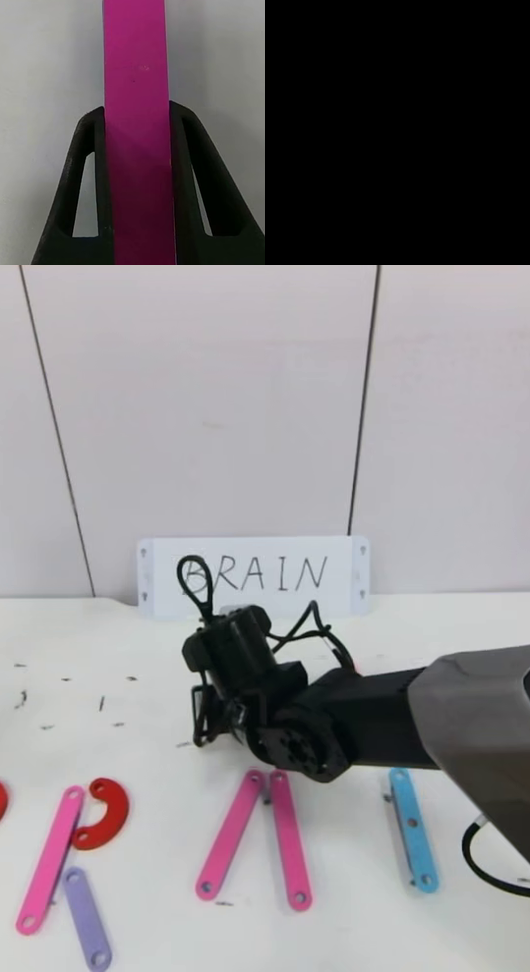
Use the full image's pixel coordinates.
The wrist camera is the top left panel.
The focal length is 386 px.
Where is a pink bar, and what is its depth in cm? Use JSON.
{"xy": [136, 112], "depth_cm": 12.2}
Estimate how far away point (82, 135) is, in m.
0.123
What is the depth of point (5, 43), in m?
0.148
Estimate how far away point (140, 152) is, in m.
0.120
